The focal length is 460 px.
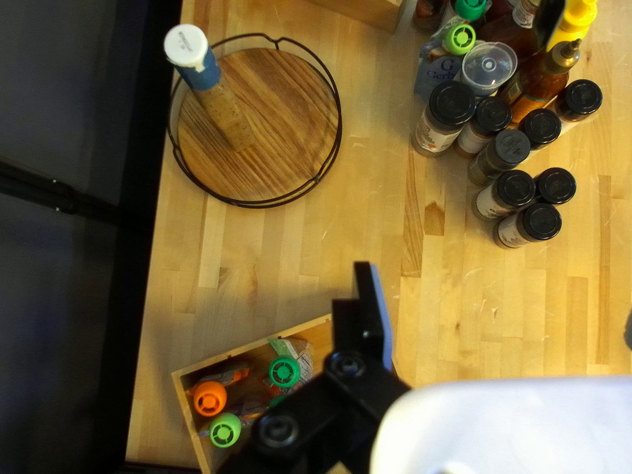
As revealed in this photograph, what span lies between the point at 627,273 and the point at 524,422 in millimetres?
679

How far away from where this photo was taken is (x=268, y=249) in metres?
0.653

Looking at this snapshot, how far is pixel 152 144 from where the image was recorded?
93.7cm

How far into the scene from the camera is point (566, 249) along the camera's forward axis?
25.01 inches

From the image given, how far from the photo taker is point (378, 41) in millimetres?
687

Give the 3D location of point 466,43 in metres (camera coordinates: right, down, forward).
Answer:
(0.171, -0.220, 0.528)

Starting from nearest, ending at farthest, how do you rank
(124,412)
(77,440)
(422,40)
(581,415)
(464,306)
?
(581,415), (464,306), (422,40), (77,440), (124,412)

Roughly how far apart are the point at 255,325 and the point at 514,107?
0.451m

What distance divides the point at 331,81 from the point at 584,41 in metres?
0.377

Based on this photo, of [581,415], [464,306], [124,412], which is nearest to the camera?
[581,415]

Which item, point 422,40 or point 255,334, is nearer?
point 255,334

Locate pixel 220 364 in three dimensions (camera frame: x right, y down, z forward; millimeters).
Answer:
(-121, 161, 579)

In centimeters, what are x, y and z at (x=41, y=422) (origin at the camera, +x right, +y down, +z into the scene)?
(-40.5, 27.5, 67.3)

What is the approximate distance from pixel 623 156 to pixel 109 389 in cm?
91.3

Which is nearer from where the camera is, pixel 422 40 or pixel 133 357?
pixel 422 40

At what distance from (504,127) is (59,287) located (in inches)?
26.32

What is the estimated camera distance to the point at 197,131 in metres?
0.654

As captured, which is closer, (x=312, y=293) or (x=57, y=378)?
(x=312, y=293)

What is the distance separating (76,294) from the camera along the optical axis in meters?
0.743

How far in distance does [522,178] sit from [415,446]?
1.750ft

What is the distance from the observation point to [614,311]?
62.2cm

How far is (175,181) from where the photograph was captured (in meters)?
0.671

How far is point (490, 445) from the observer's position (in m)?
0.069
